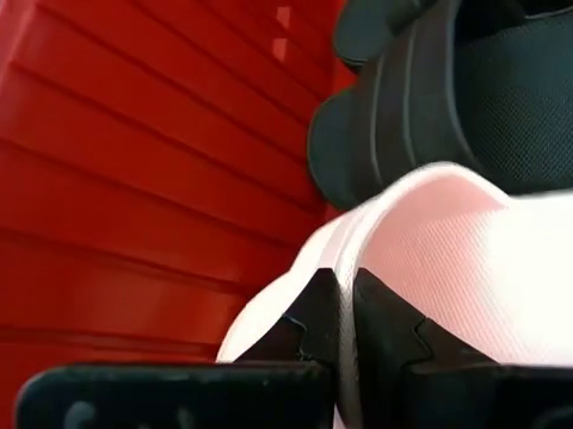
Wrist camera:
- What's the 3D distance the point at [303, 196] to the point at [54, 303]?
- 16.1 centimeters
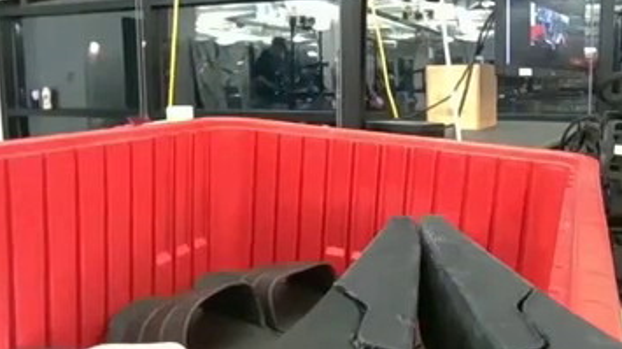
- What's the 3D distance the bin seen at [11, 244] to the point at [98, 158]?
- 10.0 centimeters
